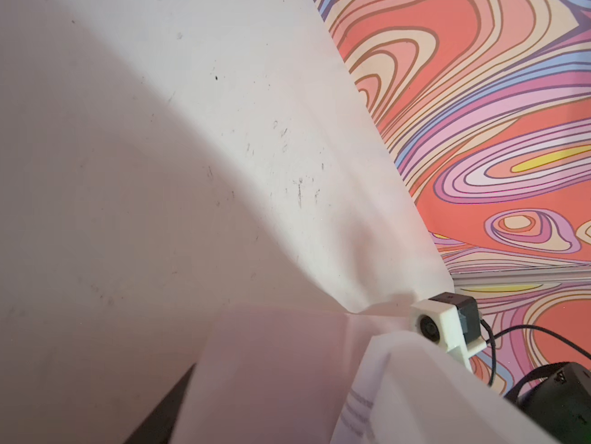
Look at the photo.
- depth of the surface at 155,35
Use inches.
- 5.7 inches.
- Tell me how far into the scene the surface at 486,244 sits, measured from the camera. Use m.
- 0.757 metres.
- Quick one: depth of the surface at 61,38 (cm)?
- 11.2 centimetres.
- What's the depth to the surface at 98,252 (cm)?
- 11.4 centimetres.
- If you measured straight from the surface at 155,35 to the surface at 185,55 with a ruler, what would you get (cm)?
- 1.7 centimetres.
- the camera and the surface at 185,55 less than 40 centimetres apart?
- Yes.
